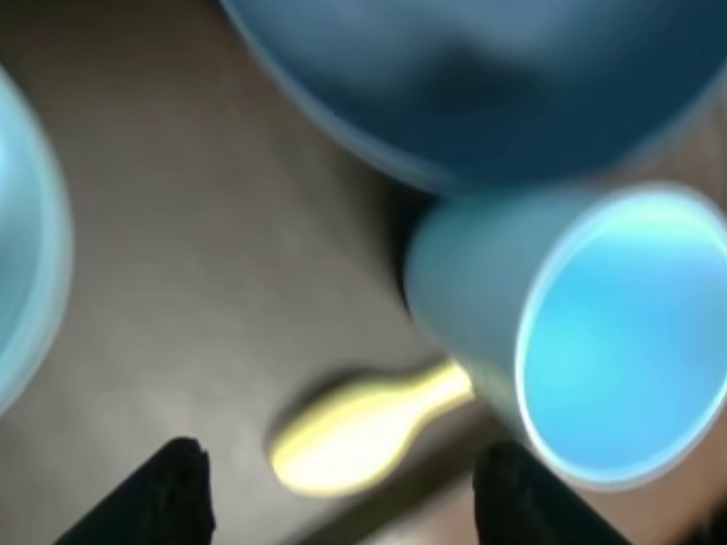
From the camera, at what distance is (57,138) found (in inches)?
7.66

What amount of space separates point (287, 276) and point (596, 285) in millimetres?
102

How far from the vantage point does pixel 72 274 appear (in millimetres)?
205

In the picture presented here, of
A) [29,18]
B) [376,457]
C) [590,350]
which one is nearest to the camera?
[29,18]

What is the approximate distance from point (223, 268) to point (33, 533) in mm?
101

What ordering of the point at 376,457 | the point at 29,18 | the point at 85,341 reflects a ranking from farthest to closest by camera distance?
the point at 376,457 → the point at 85,341 → the point at 29,18

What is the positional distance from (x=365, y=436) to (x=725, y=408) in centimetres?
18.9

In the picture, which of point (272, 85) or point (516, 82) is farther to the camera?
point (516, 82)

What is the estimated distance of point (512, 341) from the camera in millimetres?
172

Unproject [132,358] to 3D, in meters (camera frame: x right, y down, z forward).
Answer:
(-0.072, 0.027, 0.217)

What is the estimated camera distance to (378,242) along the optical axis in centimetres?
24.1

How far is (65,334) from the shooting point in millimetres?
208

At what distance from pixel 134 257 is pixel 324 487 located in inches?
4.09

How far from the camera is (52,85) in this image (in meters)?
0.191

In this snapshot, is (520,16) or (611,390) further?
(520,16)

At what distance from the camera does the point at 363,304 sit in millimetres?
244

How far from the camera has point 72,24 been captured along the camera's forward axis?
18.9cm

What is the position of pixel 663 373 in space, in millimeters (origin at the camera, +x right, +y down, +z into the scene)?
(88, 30, 212)

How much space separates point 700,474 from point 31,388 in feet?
0.961

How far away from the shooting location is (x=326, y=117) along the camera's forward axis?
0.571 ft

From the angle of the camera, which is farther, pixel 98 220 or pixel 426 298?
pixel 426 298

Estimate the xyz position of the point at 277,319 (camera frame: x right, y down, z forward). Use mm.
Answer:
(-29, 15, 233)

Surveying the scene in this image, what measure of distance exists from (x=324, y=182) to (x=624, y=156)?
9.3cm
